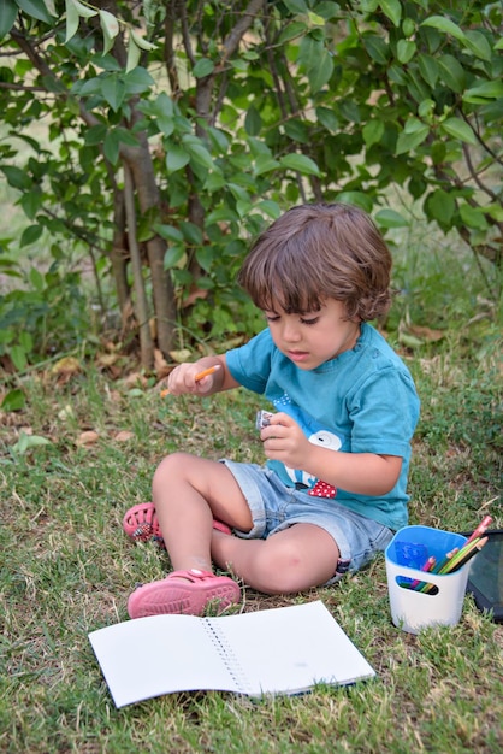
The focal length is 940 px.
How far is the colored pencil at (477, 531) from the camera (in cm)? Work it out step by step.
Opposite edges: (490, 516), (466, 544)
Actual size parallel to the image plane ≈ 7.1 cm
Size in the image = √((490 − 466)² + (544 − 516)²) = 37 px
Distance from the camera = focal length × actual size / size in the image = 940 × 7.1 / 37 = 180.4 cm
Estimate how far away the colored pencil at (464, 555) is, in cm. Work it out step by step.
Opposite edges: (443, 574), (486, 537)
Actual size parallel to the image plane ≈ 10.9 cm
Size in the image = √((486 − 443)² + (574 − 537)²) = 57 px
Distance from the camera = focal length × actual size / size in the image = 940 × 10.9 / 57 = 179.8 cm
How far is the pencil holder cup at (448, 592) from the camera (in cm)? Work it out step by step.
Opposite edges: (416, 525), (416, 634)
Actual size parallel to the image plane ≈ 21.1 cm
Size in the image = 634 − 525 = 109 px
Distance from the camera = focal length × actual size / size in the image = 940 × 21.1 / 109 = 182.0 cm
